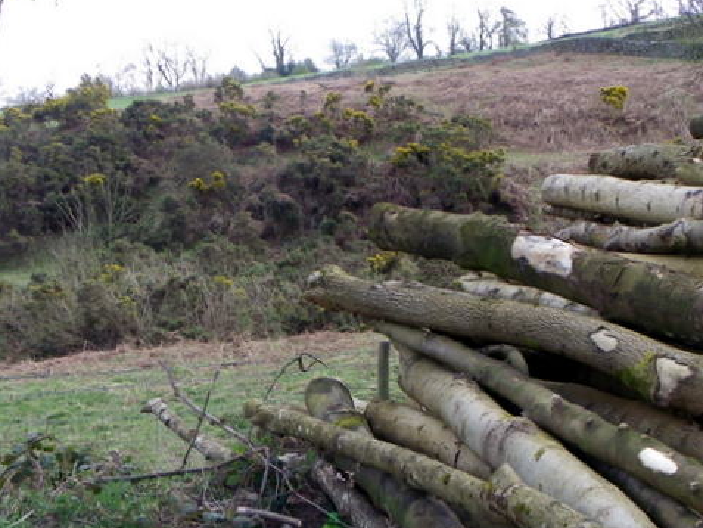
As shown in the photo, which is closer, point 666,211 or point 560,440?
point 560,440

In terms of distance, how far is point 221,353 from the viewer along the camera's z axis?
519 inches

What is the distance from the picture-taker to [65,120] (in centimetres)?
2782

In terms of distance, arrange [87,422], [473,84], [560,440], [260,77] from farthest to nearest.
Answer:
1. [260,77]
2. [473,84]
3. [87,422]
4. [560,440]

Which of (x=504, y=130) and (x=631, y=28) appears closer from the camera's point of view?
(x=504, y=130)

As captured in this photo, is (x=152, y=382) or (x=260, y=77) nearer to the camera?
(x=152, y=382)

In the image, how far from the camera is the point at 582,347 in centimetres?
366

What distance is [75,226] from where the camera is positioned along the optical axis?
2239cm

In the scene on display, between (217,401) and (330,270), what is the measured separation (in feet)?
15.6

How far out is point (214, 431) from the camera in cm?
734

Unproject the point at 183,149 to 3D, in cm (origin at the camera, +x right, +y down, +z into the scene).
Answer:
(-483, -328, 2441)

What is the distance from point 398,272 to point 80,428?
9891mm

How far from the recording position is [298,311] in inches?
597

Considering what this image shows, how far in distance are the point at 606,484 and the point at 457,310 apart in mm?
1354

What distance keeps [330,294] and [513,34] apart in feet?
206

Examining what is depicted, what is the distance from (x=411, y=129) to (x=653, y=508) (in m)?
23.2

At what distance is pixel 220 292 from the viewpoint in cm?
1584

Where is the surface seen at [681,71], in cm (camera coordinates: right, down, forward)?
(1209, -705, 3177)

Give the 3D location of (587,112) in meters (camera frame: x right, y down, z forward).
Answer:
(7.92, -5.07, 29.00)

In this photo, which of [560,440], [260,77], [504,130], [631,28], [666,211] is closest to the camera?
[560,440]

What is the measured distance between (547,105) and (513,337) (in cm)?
2747

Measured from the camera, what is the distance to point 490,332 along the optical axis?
4.15 metres

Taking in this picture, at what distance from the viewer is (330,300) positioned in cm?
483
